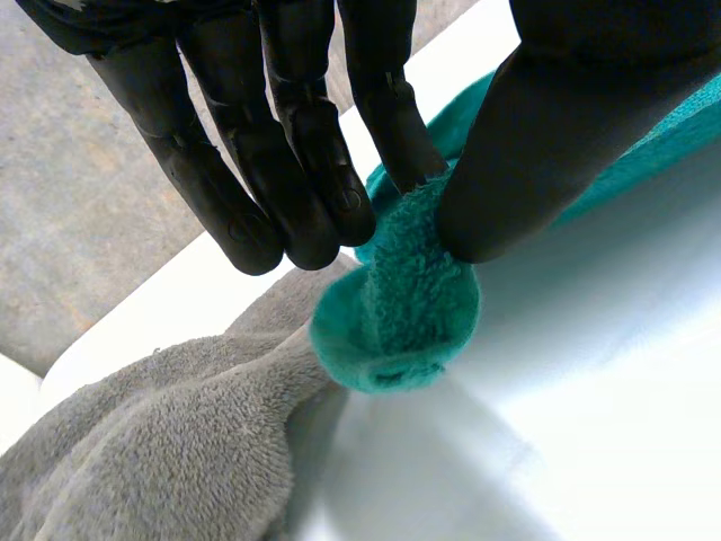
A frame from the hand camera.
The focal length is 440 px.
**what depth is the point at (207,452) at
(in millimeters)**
184

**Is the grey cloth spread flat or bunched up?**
The grey cloth is bunched up and creased.

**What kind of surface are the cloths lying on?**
They are on a smooth, shiny white surface like a tabletop.

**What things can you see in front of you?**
A black robotic hand, a teal cloth, a grey cloth, a white surface and a grey-brown floor

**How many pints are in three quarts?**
Six pints

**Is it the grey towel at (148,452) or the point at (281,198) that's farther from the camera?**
grey towel at (148,452)

